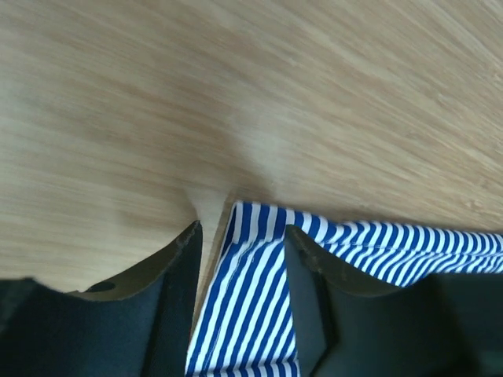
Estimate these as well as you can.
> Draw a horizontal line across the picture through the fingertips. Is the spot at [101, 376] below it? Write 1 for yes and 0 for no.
1
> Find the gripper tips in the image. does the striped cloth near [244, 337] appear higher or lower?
lower
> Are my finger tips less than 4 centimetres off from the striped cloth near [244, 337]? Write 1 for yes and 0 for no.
0
